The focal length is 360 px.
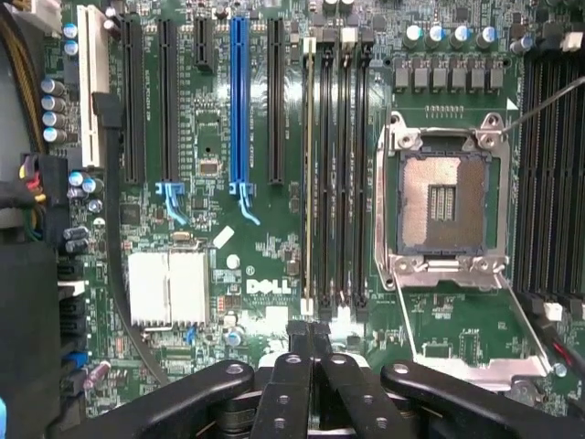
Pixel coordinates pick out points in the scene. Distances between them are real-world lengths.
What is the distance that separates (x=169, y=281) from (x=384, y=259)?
0.12 metres

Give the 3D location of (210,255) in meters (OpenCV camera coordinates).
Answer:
(-0.048, 0.019, 0.214)

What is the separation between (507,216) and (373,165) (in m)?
0.08

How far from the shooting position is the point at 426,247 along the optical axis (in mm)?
208

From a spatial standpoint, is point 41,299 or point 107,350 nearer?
point 41,299

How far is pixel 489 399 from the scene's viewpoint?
87mm

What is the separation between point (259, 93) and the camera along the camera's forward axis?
0.676ft

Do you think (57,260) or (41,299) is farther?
(57,260)

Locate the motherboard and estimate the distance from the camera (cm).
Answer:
(210,137), 20.9 cm

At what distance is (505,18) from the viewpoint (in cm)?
20.0

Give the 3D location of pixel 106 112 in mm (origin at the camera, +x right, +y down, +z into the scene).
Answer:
(-98, -59, 189)

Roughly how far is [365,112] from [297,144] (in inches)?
1.65

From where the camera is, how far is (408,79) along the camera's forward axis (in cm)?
19.8

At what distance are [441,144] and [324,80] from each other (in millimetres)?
76

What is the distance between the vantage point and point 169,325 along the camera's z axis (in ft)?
0.70

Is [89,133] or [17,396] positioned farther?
[89,133]

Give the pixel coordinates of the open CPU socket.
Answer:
(443,198)

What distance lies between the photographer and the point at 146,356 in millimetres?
212

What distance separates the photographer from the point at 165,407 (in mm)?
82
